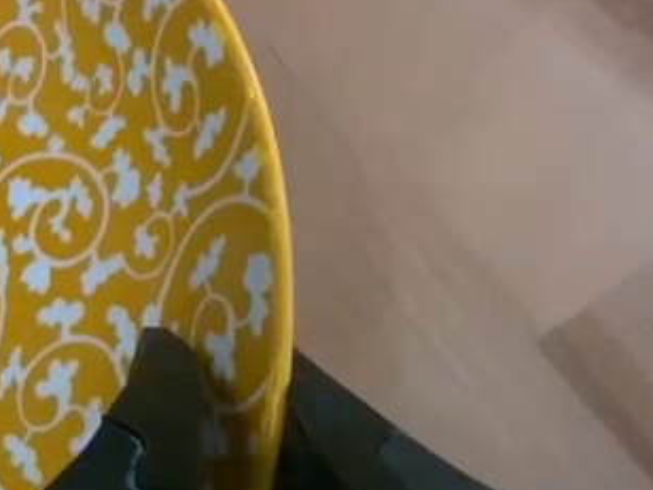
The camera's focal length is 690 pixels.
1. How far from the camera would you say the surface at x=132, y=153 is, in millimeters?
126
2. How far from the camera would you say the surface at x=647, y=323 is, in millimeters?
126
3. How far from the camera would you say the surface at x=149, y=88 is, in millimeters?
123
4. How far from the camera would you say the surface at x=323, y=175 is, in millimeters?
149
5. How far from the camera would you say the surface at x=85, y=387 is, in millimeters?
121
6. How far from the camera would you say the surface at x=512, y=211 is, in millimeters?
138
